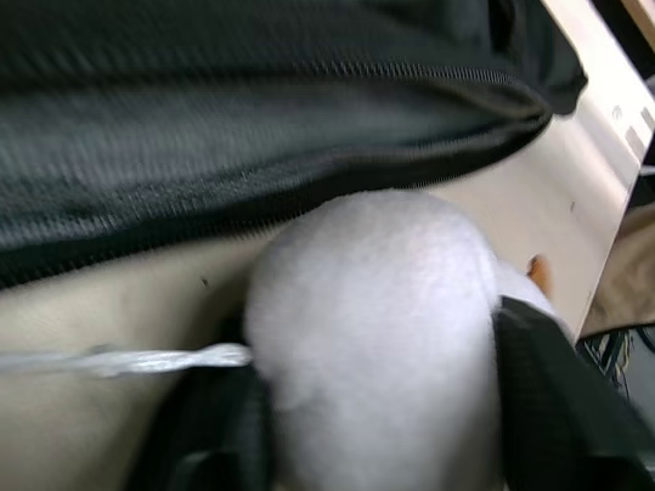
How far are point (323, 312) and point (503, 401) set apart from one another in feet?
0.11

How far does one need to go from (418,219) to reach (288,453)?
0.04 meters

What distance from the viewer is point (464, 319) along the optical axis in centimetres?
7.4

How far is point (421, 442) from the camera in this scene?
2.72 inches

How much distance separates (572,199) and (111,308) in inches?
9.86

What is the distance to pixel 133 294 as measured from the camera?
0.312ft

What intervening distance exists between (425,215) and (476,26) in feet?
0.41

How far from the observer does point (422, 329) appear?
0.07 m

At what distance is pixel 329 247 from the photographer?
0.08 m

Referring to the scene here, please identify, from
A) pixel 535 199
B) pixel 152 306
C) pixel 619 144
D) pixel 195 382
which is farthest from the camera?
pixel 619 144

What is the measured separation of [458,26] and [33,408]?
0.17m

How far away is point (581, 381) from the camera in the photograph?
0.06 meters

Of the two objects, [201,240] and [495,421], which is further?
[201,240]

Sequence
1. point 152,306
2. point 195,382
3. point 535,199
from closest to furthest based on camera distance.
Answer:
1. point 195,382
2. point 152,306
3. point 535,199

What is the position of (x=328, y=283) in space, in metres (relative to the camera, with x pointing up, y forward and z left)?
(-0.006, 0.074, 0.000)

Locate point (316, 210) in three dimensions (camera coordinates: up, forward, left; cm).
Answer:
(0.6, 8.5, 0.2)

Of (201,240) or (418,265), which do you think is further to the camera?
(201,240)

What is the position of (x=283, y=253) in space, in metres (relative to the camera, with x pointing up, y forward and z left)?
(-0.001, 0.080, 0.007)

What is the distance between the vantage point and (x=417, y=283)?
0.240 ft

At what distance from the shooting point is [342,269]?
7.4 cm

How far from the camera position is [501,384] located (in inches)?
2.99

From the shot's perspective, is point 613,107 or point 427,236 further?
point 613,107
